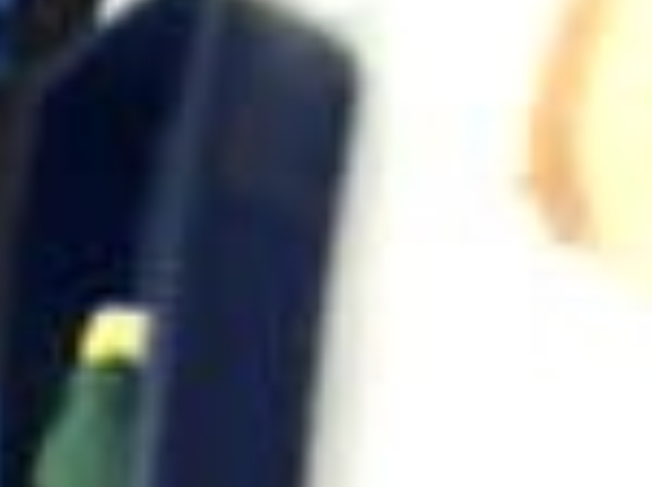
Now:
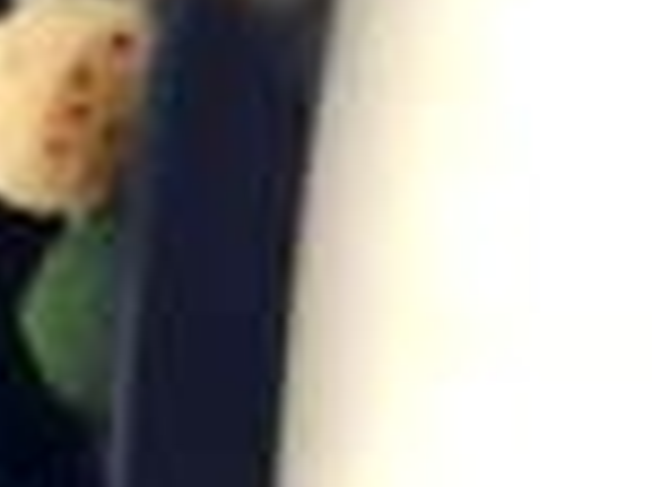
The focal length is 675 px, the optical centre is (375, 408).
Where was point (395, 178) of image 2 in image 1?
[402, 407]
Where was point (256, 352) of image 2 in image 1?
out of view
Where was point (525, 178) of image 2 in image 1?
[532, 438]
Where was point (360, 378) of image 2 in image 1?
out of view
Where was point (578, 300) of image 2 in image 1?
out of view
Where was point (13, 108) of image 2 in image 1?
moved
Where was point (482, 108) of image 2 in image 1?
[491, 352]
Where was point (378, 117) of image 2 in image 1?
[386, 336]
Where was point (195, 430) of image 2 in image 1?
out of view
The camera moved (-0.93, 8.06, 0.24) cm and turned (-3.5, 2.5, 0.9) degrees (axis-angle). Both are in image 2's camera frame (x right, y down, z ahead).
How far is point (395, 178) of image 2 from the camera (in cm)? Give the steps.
Same point in image 1: (402, 407)
Lens distortion: too large to triangulate
Depth: about 27.9 cm
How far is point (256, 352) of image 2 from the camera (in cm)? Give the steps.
Same point in image 1: out of view, so can't triangulate
Depth: about 31.5 cm
